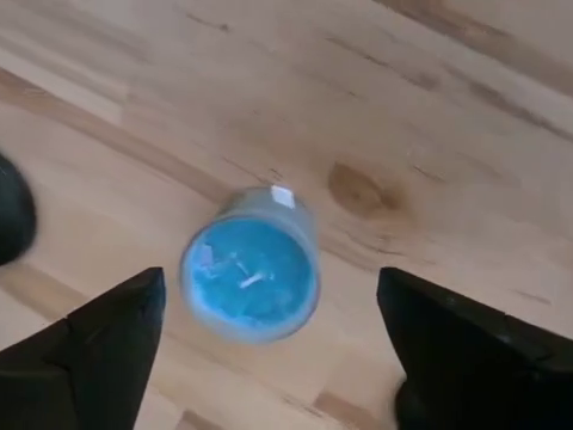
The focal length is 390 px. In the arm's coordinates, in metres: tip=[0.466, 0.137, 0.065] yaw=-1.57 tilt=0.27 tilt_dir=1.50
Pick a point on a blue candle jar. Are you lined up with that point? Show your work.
Blue candle jar: at (250, 275)
Going straight down, the gripper lands at: (296, 238)
Gap right in the image ≈ -0.016 m
Gap up in the image ≈ -0.016 m
Image right, in the arm's axes = (cos(yaw), sin(yaw)) = (cos(-1.57), sin(-1.57)) = (0.001, -1.000)
Image up, in the arm's axes = (-sin(yaw), cos(yaw)) = (1.000, 0.001)
Move = gap right × image right + gap up × image up = -0.016 × (0.001, -1.000) + (-0.016) × (1.000, 0.001) = (-0.016, 0.016) m
Goal = tip + move = (0.466, 0.137) + (-0.016, 0.016) = (0.450, 0.153) m
Length of the move = √((-0.016)² + 0.016²) = 0.023 m
Lined up (within 0.02 m)? 0.023 ≥ 0.02, so no
